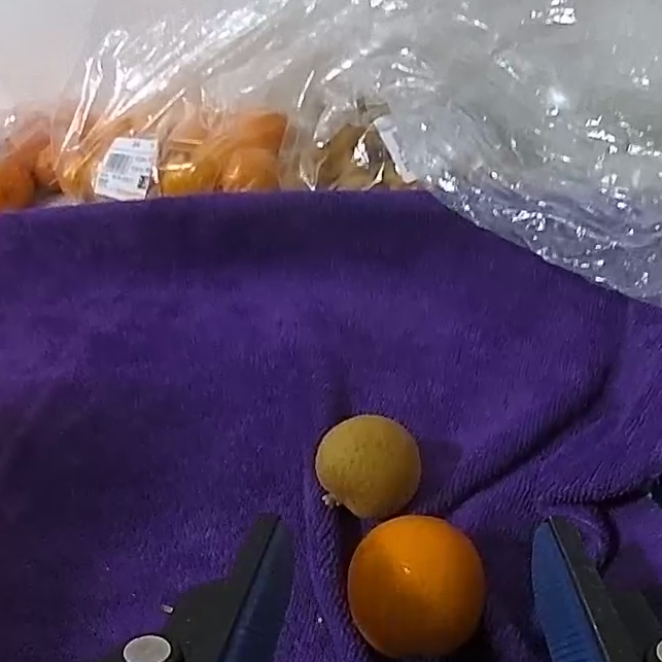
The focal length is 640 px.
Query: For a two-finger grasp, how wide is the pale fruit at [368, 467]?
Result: Approximately 0.028 m
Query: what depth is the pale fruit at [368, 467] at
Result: Approximately 0.159 m
